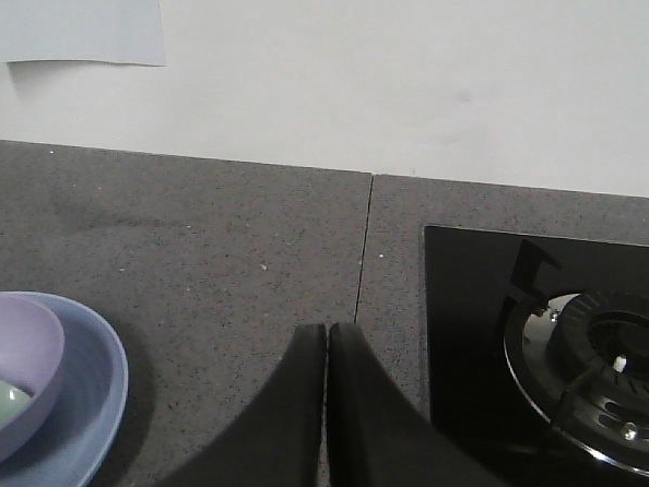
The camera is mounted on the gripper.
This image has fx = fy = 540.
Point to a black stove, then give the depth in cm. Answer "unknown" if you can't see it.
x=549, y=366, 41.5 cm
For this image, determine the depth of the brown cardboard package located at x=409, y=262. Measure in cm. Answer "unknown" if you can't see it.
unknown
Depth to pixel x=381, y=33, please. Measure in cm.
around 56.0 cm
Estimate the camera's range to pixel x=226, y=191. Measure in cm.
around 62.9 cm
